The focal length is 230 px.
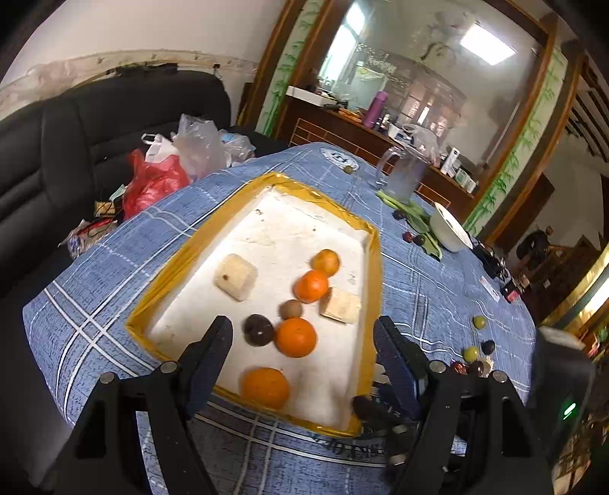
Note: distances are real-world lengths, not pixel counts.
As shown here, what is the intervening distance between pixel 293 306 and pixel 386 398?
12.1cm

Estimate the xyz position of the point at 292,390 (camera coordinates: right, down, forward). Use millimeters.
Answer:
(-9, 112, 173)

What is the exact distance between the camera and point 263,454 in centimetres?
12.4

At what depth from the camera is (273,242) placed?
293 mm

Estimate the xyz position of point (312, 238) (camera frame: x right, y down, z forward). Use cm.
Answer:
(1.3, -2.5, 32.9)

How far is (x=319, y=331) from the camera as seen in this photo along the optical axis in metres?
0.227

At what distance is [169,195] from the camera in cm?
27.5

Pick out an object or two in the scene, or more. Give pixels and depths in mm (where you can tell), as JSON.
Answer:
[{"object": "sideboard", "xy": [342, 129], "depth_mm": 1105}, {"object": "white bowl", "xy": [449, 228], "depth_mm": 453}, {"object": "dark round fruit", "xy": [259, 329], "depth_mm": 184}, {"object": "small brown fruit", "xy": [290, 308], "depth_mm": 212}, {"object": "glass jug", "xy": [403, 176]}, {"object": "black sofa", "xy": [76, 133]}]

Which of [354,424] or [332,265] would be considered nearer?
[354,424]

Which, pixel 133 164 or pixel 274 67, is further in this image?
pixel 274 67

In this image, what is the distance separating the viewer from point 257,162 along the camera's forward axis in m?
0.430

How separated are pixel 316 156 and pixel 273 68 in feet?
3.652

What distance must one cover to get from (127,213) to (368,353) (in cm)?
67.5

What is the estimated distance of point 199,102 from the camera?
87.4cm

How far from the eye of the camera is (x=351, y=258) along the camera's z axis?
0.329 m

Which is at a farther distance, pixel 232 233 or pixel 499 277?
pixel 499 277

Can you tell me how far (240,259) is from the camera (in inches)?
8.24

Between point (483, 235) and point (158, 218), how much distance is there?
63.90 inches
